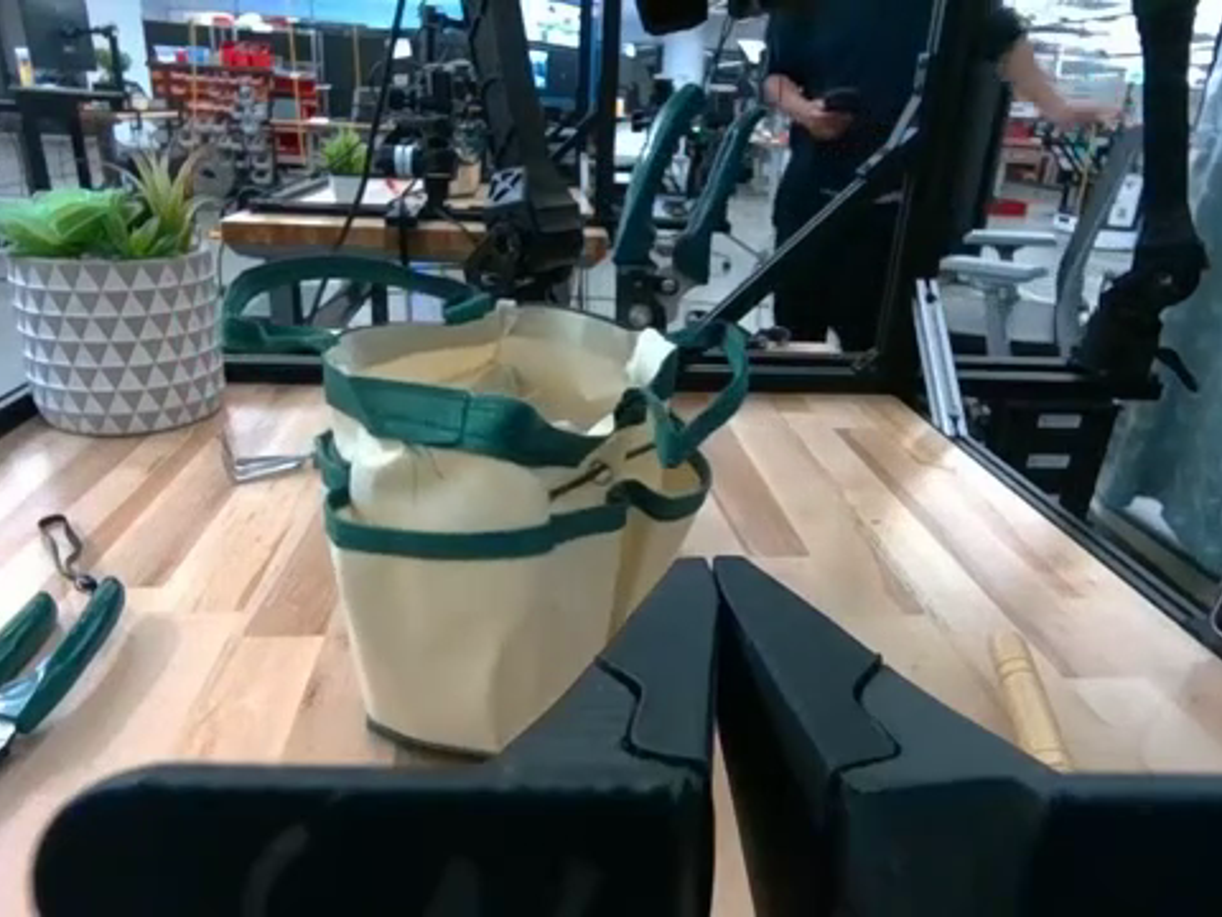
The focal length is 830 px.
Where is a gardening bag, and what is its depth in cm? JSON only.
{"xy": [515, 472], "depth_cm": 26.5}
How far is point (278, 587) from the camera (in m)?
0.43
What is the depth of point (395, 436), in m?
0.27
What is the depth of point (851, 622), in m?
0.43
